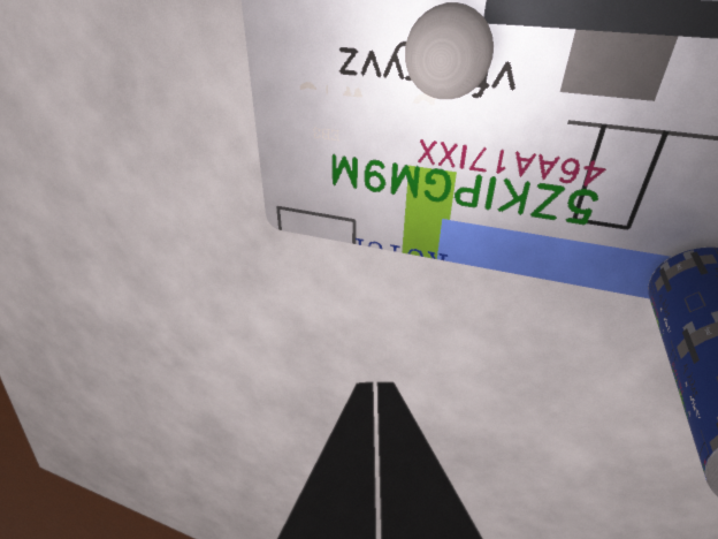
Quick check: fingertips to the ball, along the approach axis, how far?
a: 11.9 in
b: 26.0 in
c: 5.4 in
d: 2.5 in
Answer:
c: 5.4 in
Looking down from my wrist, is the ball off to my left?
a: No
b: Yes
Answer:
a: No
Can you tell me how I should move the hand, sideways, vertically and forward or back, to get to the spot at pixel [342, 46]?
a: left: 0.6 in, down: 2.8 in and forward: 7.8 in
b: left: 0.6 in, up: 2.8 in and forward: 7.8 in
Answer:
b: left: 0.6 in, up: 2.8 in and forward: 7.8 in
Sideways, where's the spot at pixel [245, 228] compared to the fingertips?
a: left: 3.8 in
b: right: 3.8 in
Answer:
a: left: 3.8 in
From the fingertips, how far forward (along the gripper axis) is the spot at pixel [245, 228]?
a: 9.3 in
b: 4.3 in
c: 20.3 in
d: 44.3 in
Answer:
a: 9.3 in
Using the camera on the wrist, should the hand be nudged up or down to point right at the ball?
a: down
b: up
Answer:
b: up
